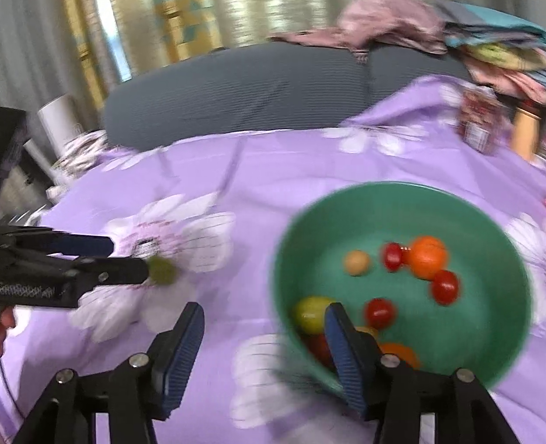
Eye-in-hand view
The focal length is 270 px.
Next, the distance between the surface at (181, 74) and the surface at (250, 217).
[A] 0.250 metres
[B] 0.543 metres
B
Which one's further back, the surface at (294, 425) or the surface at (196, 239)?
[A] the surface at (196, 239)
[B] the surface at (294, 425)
A
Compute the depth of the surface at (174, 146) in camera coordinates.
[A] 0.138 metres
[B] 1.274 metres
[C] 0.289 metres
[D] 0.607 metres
D
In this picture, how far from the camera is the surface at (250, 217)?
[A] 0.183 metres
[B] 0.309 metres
B
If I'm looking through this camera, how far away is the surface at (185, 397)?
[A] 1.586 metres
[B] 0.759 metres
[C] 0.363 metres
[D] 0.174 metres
D
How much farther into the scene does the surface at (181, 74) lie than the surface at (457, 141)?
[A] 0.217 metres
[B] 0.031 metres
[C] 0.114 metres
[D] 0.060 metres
A
